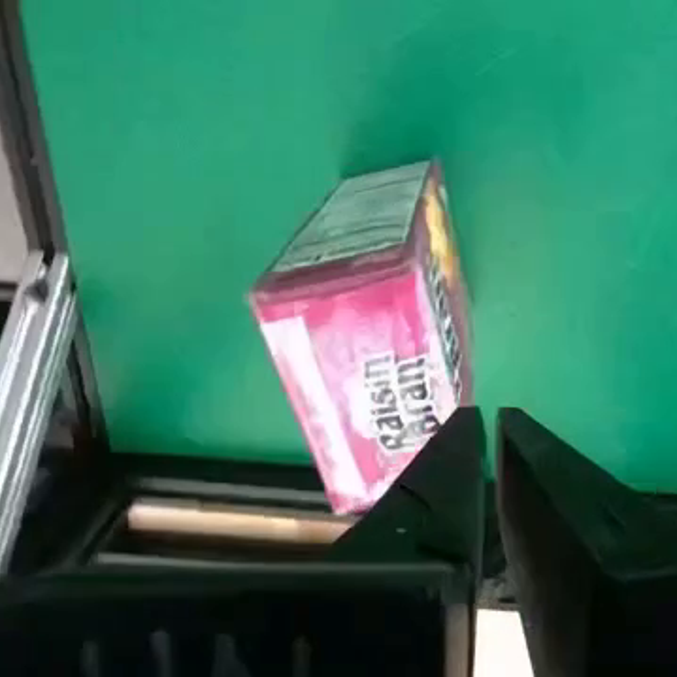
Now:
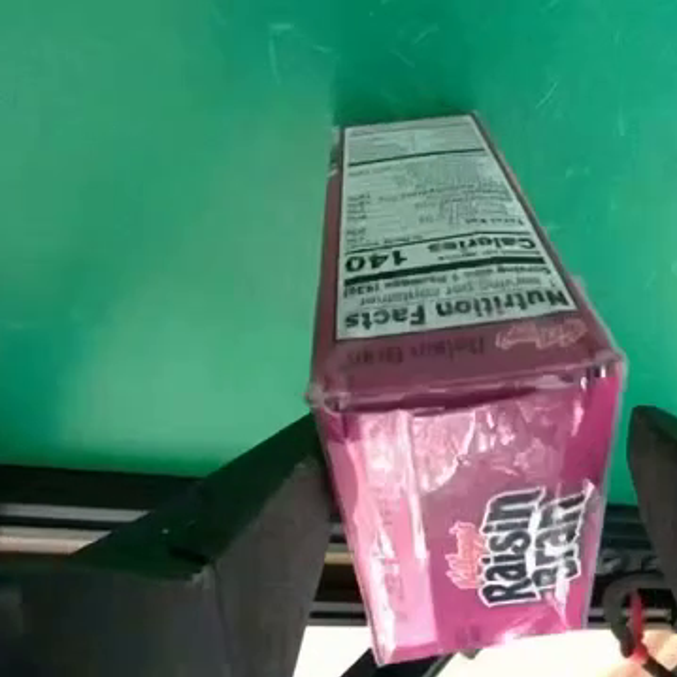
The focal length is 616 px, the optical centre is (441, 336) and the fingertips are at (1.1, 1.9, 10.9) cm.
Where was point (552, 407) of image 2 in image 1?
[381, 294]
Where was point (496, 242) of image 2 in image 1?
[381, 221]
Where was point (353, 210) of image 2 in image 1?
[319, 219]
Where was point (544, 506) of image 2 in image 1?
[396, 366]
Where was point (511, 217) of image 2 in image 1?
[401, 209]
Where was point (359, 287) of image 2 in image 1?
[297, 249]
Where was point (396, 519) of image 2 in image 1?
[310, 378]
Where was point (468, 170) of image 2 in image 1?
[395, 190]
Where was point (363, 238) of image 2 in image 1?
[314, 230]
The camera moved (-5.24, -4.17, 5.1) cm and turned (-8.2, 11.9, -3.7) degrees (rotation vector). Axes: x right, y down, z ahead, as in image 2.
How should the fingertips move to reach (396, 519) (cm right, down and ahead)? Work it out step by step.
Same point in image 1: (310, 378)
Lens distortion: small
Corrected for the turn = (310, 378) rotated by (8.2, -11.9, 3.7) degrees = (168, 276)
Parallax in y = 276 - 519 = -243 px
Pixels from centre = 276 - 336 = -60 px
Depth = (focal length * move down - pixels from centre * move ahead) / parallax = (616 * (-4.17) - (-60) * 5.1) / (-243) = (-2568.72 - (-306)) / (-243) = -2262.72 / (-243) = 9.3 cm
Right of the camera = (x - centre x) * depth / focal length = (396 - 441) * 9.3 / 616 = -0.7 cm
Down from the camera = (y - centre y) * depth / focal length = (519 - 336) * 9.3 / 616 = 2.8 cm
From the fingertips = (right, down, depth) - fingertips = (-0.7, 2.8, 9.3) - (1.1, 1.9, 10.9) = (-1.8, 0.9, -1.6) cm
If I closed now, would that point be between the fingertips? yes
